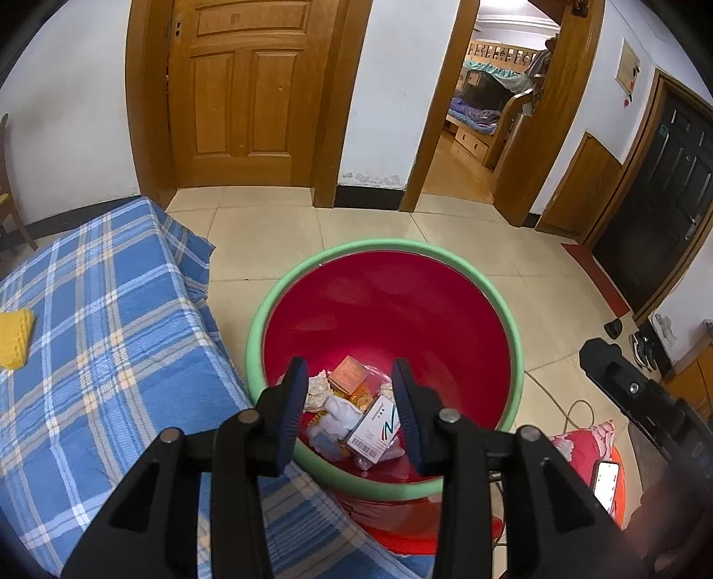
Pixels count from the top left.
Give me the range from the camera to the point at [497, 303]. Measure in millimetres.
247
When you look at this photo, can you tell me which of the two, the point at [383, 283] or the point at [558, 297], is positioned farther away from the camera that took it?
point at [558, 297]
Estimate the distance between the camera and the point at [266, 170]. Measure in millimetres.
1284
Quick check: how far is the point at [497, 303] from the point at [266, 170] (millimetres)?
1368
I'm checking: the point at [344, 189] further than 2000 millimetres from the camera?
No
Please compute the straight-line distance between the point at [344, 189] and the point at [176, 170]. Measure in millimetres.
940
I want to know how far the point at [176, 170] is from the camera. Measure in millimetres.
1145
